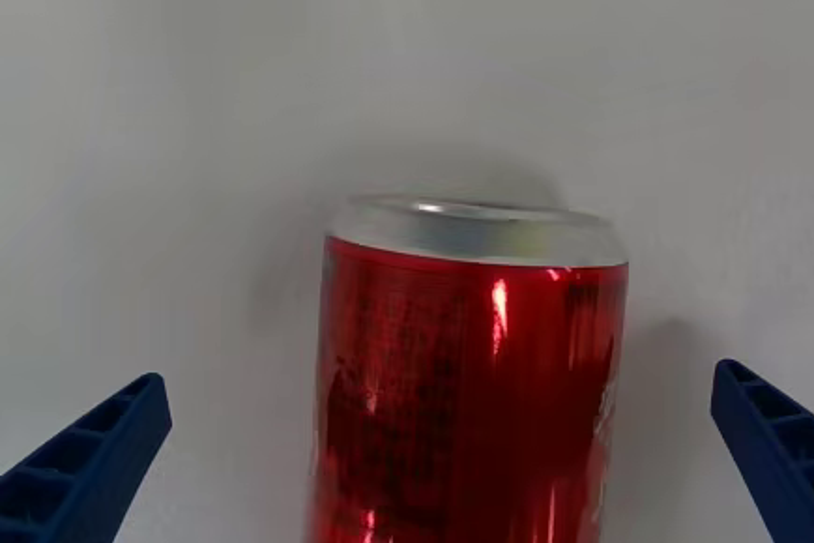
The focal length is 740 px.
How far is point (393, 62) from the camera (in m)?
0.152
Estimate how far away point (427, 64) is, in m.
0.152
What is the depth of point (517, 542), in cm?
10.7
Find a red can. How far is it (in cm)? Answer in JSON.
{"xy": [468, 476], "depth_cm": 10.6}
